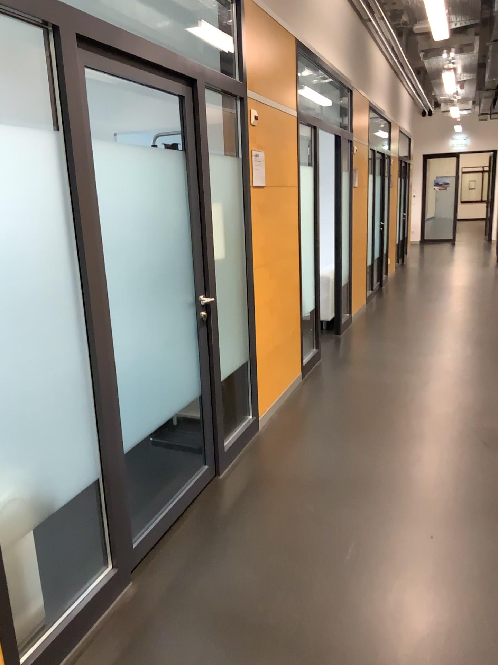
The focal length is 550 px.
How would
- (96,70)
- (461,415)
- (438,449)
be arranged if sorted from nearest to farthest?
(96,70) → (438,449) → (461,415)

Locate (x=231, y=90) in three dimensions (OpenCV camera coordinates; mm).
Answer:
(-93, -1279, 3027)

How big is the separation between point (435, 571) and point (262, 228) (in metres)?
2.24

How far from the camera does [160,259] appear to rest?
249 cm

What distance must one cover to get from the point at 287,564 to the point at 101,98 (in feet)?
10.9

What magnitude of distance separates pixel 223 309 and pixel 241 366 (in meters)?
0.47

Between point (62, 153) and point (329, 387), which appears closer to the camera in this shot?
point (62, 153)

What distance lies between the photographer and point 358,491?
9.43 ft

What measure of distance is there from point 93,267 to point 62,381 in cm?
41

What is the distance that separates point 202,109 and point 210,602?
226cm

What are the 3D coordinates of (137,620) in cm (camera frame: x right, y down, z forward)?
(-41, 109, 205)

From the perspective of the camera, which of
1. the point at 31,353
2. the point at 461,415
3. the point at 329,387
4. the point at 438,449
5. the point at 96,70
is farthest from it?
the point at 329,387

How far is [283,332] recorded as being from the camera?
4172 millimetres

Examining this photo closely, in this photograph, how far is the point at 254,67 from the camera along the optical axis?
3.36 meters

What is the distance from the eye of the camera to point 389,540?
2465 millimetres

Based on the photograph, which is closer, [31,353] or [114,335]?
[31,353]

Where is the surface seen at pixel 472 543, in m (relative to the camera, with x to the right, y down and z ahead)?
(0.98, 0.95, 2.42)

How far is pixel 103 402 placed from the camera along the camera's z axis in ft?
6.74

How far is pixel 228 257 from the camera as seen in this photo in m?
3.23

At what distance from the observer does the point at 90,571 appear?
7.57ft

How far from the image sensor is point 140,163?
228 cm

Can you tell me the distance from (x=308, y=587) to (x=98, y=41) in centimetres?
221

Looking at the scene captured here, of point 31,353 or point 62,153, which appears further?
point 62,153
